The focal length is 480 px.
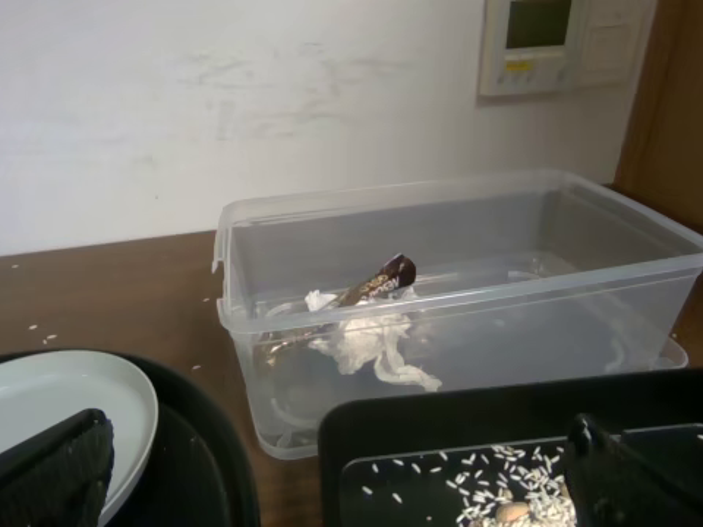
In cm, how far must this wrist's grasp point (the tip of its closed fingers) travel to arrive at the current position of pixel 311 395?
22.1

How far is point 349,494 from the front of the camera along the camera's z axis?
10.88 inches

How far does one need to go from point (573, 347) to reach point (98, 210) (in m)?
0.53

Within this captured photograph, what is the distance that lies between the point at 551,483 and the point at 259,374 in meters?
0.18

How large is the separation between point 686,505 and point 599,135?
71.4 cm

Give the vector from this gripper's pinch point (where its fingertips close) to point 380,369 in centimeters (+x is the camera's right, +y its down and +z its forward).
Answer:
(2.1, 3.3, 20.9)

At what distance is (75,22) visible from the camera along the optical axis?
476mm

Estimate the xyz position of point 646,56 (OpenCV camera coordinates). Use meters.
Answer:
(0.385, -0.271, 0.628)

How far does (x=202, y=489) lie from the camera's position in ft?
0.91

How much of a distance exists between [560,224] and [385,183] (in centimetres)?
24.1

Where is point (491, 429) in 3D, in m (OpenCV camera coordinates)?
(0.087, 0.104, 0.301)

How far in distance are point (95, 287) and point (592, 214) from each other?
0.49m

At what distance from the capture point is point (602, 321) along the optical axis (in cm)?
33.0

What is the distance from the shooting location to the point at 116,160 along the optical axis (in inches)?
21.52

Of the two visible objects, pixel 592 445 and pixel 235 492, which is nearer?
pixel 592 445

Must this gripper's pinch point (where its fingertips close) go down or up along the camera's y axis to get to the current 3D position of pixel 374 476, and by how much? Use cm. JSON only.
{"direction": "down", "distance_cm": 9.3}

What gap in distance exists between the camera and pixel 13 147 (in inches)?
20.26

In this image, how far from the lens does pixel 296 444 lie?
0.995ft

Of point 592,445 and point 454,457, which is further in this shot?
point 454,457

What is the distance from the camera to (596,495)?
0.09 metres

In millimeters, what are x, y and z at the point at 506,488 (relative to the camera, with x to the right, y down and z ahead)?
(89, 130, 277)

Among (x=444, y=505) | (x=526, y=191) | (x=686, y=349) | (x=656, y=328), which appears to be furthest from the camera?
(x=526, y=191)

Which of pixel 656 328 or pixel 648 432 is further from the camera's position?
pixel 656 328

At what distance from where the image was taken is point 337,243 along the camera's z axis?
0.45 meters

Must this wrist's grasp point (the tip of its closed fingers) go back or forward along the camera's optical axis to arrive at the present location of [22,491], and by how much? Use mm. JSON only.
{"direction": "back", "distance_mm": 27}

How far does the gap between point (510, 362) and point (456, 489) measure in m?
0.10

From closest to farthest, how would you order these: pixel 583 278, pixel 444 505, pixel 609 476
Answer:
pixel 609 476, pixel 444 505, pixel 583 278
